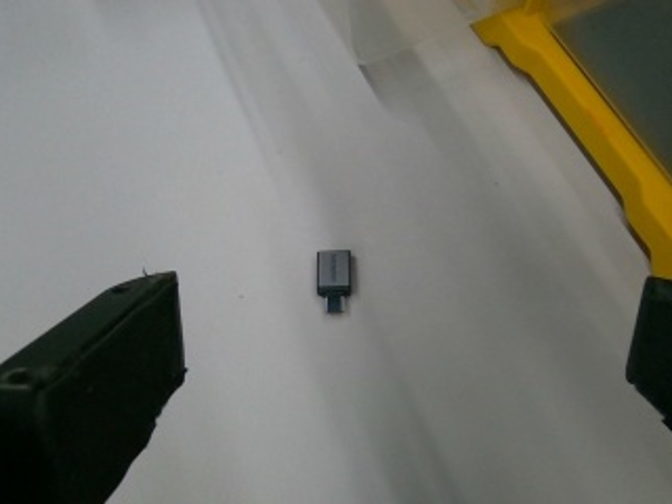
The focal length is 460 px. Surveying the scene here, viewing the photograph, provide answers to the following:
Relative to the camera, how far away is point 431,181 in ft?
0.698

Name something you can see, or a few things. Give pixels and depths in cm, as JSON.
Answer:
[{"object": "adapter", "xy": [334, 276], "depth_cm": 19.0}]

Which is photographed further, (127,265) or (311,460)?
(127,265)

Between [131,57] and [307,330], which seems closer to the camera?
[307,330]

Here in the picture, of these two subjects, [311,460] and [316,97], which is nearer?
[311,460]

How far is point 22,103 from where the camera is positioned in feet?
0.804

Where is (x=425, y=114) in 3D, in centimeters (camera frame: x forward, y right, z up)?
(22.7, 4.5, 6.9)

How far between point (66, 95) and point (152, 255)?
0.109 meters

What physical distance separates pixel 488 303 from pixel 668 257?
7.4cm

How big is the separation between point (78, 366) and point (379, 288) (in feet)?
0.470

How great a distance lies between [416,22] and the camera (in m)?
0.200

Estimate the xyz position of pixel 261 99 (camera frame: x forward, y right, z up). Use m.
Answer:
(0.237, -0.038, 0.079)

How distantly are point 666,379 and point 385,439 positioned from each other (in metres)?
0.114

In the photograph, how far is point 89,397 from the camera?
0.064 m

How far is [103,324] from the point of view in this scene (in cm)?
7.1

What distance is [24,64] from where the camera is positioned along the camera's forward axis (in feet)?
0.837

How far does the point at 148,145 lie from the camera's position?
0.756ft

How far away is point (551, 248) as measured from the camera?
19.7 centimetres
